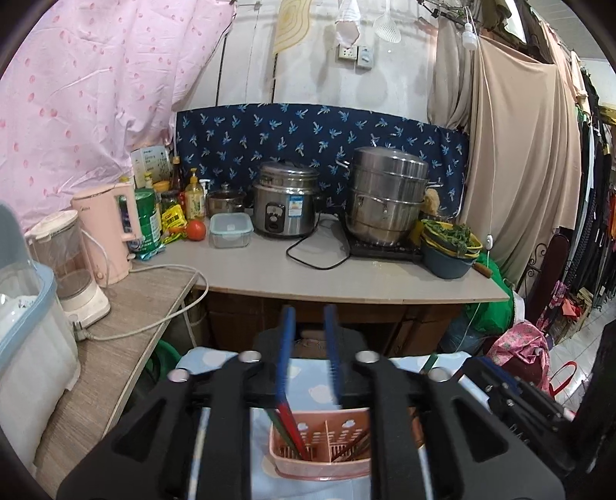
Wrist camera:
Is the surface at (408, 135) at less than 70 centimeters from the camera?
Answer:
no
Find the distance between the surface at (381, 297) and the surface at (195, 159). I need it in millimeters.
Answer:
around 1039 millimeters
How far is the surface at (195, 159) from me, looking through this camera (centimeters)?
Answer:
around 102.0 centimeters
